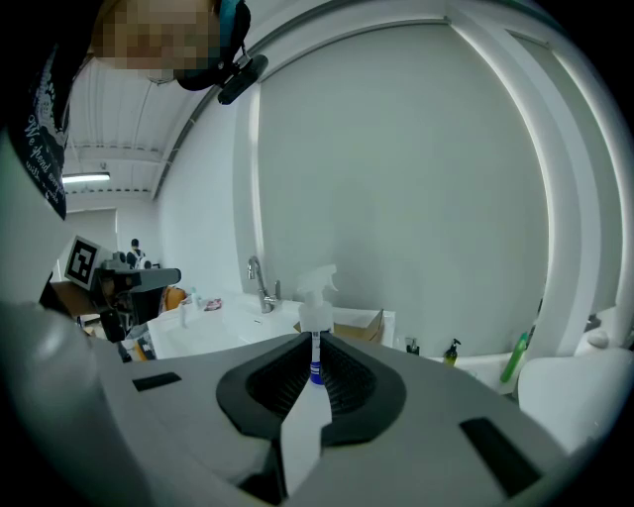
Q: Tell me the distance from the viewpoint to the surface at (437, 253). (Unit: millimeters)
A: about 516 mm
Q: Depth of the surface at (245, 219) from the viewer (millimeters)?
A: about 833 mm
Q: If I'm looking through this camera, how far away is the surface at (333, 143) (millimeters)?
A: about 637 mm
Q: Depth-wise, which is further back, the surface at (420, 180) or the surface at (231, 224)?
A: the surface at (231, 224)
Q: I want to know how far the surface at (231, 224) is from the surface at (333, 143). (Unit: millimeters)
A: about 700 mm
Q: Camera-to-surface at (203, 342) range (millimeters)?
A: about 454 mm
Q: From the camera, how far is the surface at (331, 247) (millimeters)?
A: about 726 mm
